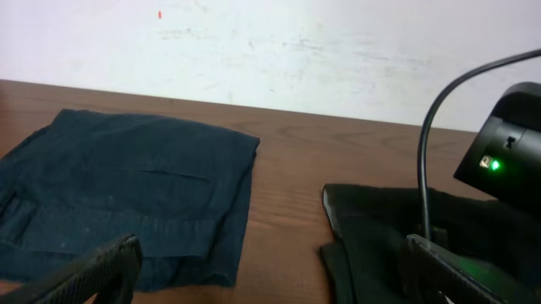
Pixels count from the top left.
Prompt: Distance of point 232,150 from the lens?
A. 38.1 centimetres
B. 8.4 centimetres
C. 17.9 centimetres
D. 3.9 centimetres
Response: A.

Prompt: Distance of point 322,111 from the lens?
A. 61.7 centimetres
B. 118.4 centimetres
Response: A.

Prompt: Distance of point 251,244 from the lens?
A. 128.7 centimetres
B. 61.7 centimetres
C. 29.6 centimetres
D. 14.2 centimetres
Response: C.

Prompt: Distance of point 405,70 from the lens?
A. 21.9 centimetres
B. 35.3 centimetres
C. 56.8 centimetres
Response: C.

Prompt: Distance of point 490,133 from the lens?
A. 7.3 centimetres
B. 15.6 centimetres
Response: B.

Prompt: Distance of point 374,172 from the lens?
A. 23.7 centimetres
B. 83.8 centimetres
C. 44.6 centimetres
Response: C.

